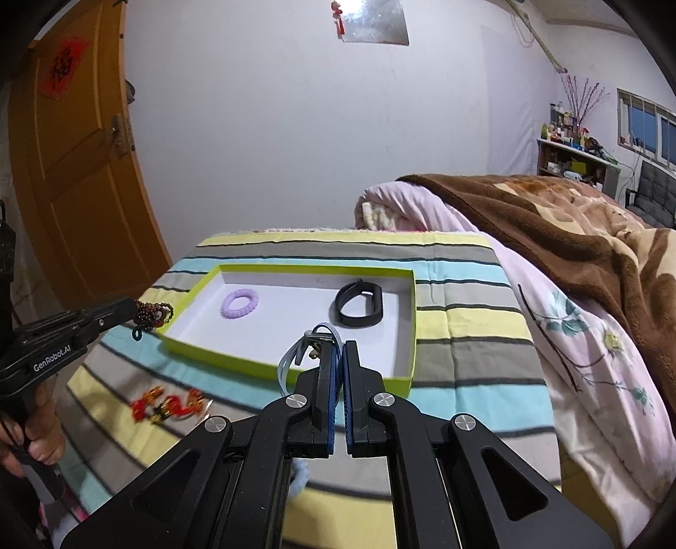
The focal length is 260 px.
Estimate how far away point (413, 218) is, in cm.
60.2
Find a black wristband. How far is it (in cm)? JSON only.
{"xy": [355, 288], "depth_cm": 30.8}
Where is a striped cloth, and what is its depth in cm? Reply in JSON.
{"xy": [477, 362], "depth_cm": 21.0}
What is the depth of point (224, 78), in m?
0.869
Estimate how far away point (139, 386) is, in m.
0.221
